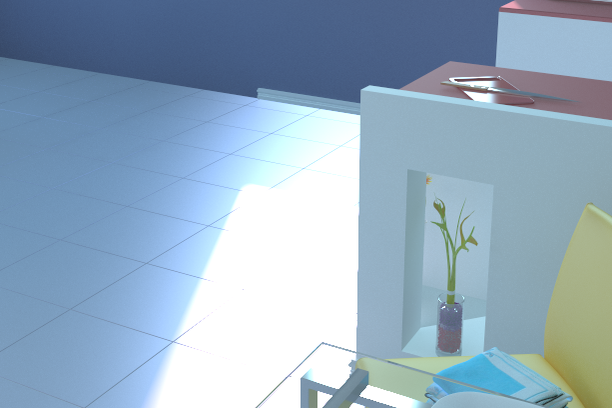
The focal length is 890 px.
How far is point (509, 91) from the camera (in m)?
2.296
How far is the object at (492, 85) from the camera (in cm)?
232.9
